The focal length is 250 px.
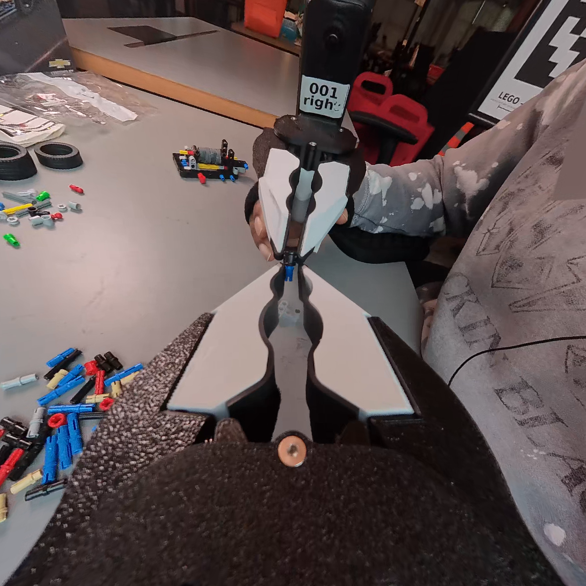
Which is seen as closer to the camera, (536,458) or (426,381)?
(426,381)

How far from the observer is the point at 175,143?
0.421 m

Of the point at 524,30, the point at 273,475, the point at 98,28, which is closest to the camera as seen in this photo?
the point at 273,475

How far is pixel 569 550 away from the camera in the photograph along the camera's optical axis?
15.2cm

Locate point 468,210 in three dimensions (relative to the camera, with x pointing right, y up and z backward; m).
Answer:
(0.227, 0.108, -0.319)

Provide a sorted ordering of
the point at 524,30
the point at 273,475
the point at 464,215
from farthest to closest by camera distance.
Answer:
the point at 524,30
the point at 464,215
the point at 273,475

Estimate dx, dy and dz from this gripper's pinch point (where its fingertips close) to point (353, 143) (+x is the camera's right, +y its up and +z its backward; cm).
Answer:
(5.2, 11.3, -5.7)

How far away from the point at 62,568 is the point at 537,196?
1.093ft

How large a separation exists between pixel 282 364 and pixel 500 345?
18.5 centimetres

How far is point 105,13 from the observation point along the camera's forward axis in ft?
7.828

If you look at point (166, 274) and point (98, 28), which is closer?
point (166, 274)

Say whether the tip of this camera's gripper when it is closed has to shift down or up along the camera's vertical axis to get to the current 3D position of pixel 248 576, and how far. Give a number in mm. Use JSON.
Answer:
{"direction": "down", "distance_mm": 57}

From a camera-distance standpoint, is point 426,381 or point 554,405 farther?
point 554,405

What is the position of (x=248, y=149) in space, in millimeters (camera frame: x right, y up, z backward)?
(-87, 280, -481)

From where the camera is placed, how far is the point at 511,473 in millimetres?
175

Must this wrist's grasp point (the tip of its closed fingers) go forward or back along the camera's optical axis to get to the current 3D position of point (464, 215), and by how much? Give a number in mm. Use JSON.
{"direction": "forward", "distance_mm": 178}

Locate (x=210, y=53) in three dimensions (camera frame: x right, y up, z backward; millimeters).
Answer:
(-264, 770, -790)

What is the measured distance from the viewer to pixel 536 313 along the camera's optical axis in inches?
7.31

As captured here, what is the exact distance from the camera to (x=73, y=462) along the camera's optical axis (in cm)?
14.4

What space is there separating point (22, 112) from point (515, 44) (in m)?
0.891

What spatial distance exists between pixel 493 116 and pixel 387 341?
77.5 centimetres

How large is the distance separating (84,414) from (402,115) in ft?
3.668

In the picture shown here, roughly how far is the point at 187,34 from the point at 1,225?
1.121 m

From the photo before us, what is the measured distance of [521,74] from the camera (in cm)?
51.6

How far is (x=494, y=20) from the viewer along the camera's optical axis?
3.920 metres

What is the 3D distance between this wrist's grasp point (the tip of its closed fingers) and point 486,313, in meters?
0.195

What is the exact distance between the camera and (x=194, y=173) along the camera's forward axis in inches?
14.30
